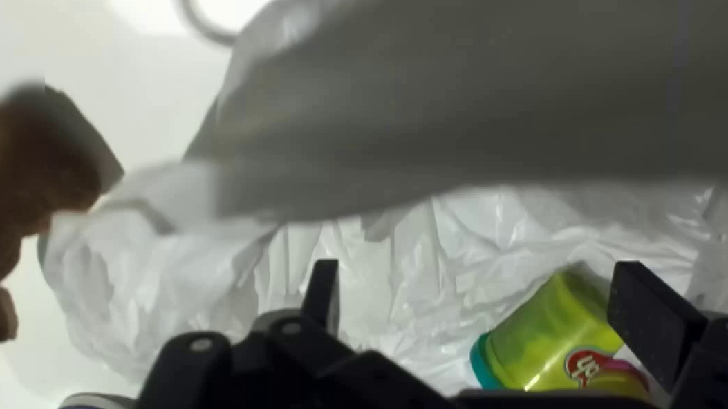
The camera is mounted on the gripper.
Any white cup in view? Nope.
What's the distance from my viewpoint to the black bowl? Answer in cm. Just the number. Not in view.
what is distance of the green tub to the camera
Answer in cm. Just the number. 20
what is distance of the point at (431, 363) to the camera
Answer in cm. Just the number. 26
